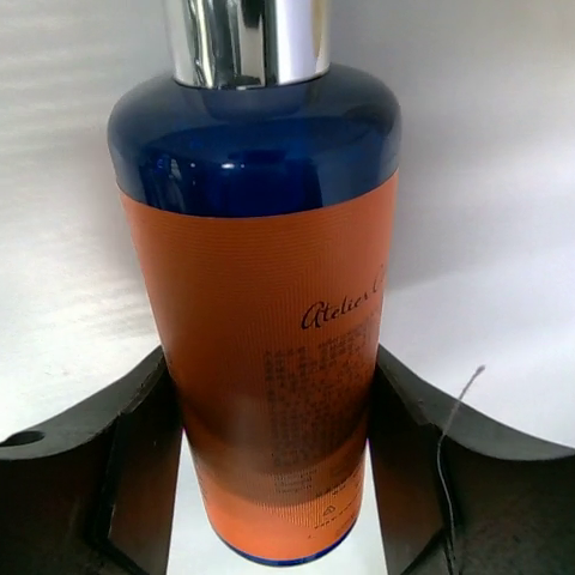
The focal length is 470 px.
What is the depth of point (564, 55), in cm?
12.7
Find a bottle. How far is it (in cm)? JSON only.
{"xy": [255, 156], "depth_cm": 7.3}
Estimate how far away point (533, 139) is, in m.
0.14
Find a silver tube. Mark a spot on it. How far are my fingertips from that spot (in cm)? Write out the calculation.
Where the fingertips would meet: at (279, 352), depth ~ 14.9 cm
Silver tube: at (231, 44), depth ~ 7.8 cm
Ahead = object depth - fingertip depth = 7.8 - 14.9 = -7.1 cm
Right of the fingertips ~ -0.7 cm
Down from the fingertips ~ -6.1 cm
Total distance = sqrt(ahead**2 + right**2 + down**2) = sqrt((-7.1)**2 + (-0.7)**2 + (-6.1)**2) = 9.4 cm
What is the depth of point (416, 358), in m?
0.19
